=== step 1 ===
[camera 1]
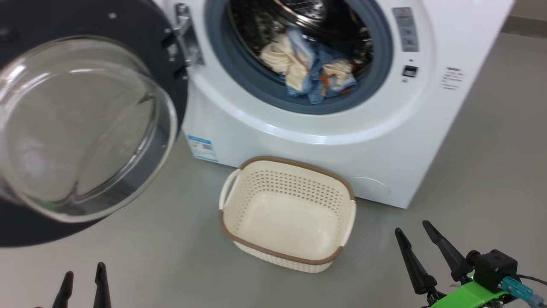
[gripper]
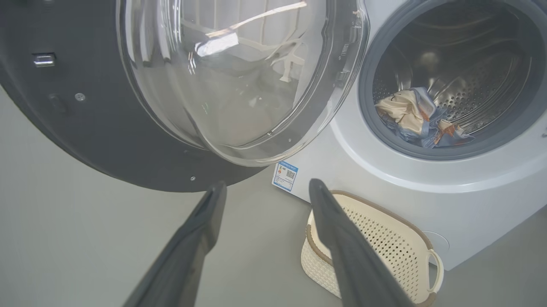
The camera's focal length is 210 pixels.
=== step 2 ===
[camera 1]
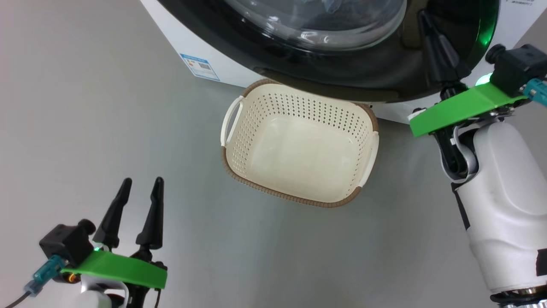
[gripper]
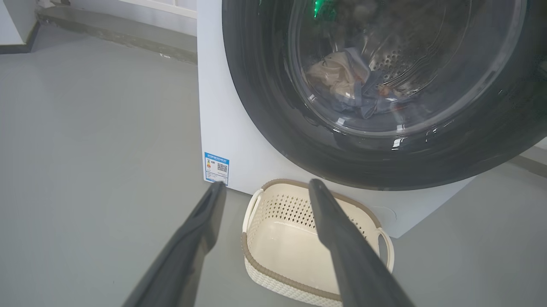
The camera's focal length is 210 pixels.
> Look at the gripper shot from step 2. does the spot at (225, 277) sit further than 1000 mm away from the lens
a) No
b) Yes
a
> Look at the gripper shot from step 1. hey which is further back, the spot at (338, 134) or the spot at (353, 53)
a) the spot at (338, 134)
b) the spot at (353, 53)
a
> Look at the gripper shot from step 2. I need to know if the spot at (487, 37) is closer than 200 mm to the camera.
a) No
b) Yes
a
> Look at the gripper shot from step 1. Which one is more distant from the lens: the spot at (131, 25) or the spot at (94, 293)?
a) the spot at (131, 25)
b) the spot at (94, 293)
b
